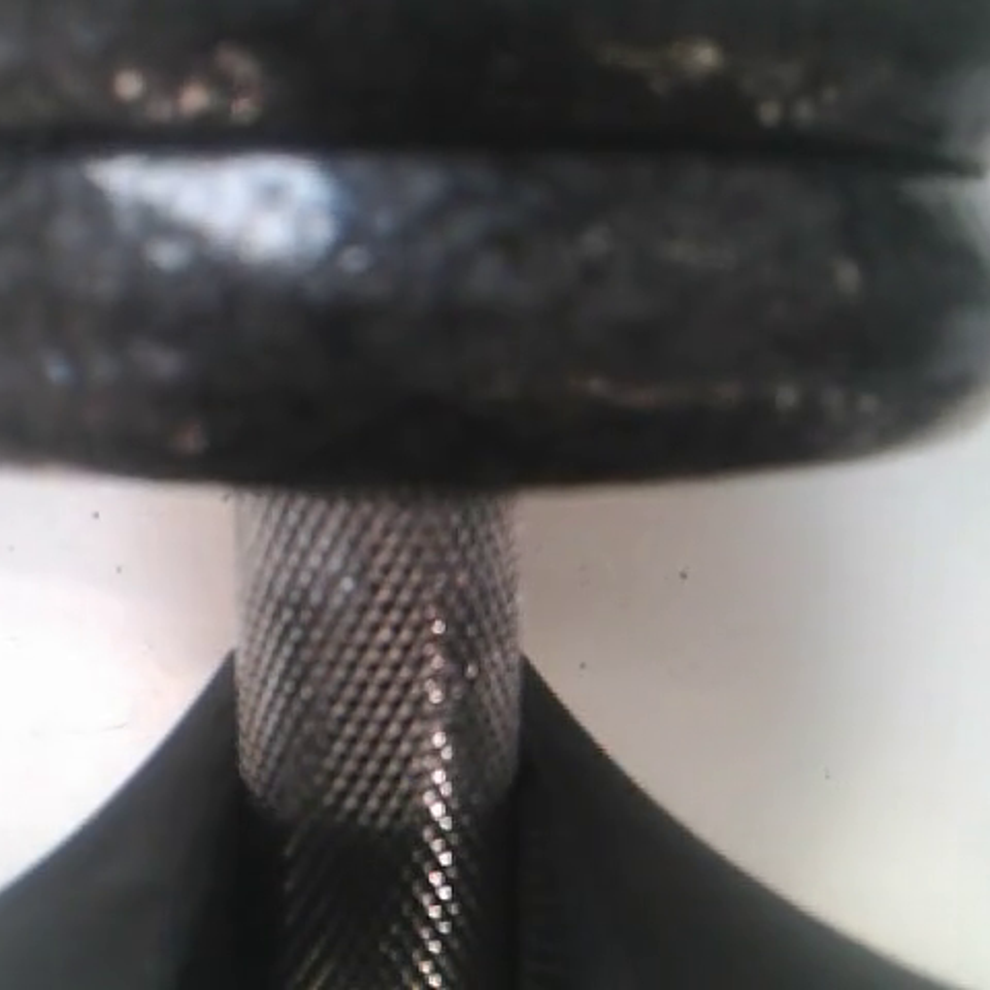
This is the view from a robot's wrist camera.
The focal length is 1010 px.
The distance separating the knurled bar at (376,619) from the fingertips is 4.7 cm.
